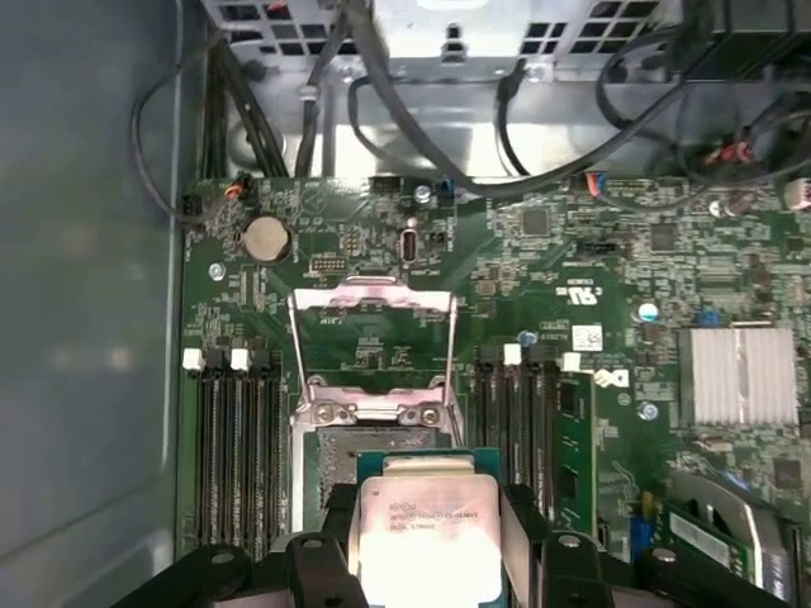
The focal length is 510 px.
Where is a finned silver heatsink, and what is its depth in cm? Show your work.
Pixel: (739, 379)
Edge pixels: (738, 328), (738, 423)
Span in the image = 423 − 328 = 95 px
True span ≈ 4.0 cm
Distance = focal length × true span ÷ span in the image = 510 × 4.0 ÷ 95 = 21.5 cm
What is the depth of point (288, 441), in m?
0.223
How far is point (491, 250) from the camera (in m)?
0.230
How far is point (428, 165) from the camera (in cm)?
24.6
